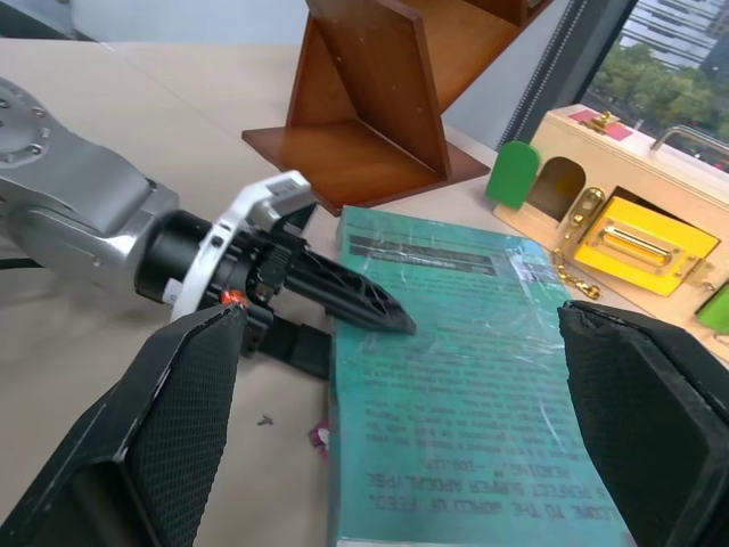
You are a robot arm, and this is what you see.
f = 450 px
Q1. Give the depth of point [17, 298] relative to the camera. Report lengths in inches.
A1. 9.7 in.

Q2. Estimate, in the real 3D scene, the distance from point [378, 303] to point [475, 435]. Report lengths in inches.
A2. 3.2 in.

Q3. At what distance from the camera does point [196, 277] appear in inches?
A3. 7.9 in.

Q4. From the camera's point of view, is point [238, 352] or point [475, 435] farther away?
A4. Point [475, 435].

